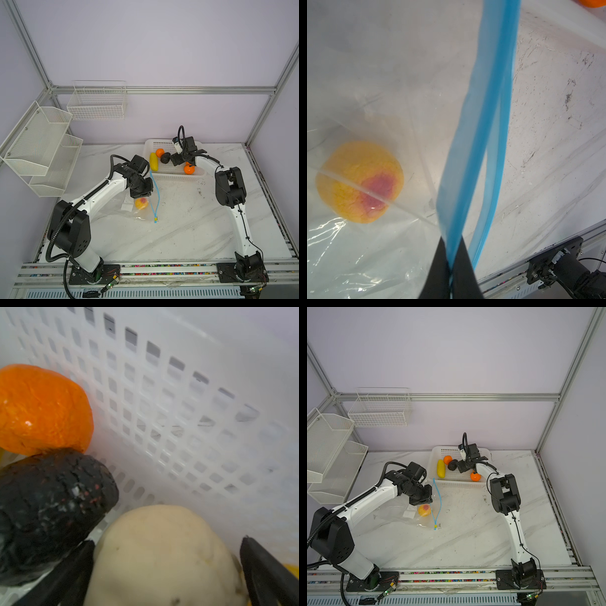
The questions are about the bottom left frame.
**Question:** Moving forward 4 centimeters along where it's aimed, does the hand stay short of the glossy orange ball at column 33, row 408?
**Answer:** Nope

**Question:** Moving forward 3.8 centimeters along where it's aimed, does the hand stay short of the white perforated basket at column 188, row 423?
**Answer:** Nope

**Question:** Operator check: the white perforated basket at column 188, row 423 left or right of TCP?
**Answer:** Right

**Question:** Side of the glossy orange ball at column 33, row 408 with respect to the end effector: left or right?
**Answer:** Left

